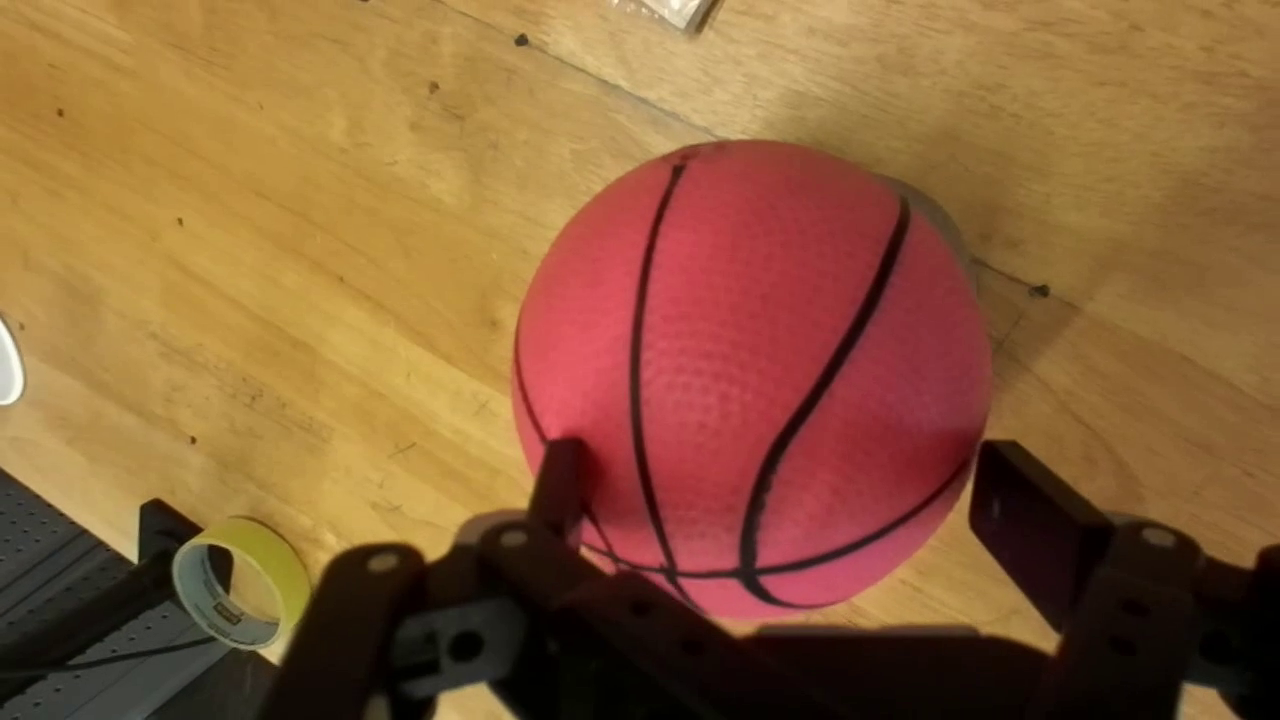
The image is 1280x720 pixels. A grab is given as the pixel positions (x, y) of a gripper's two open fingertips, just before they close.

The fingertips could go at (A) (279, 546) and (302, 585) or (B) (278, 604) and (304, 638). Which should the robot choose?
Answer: B

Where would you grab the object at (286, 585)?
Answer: [[205, 522], [310, 608]]

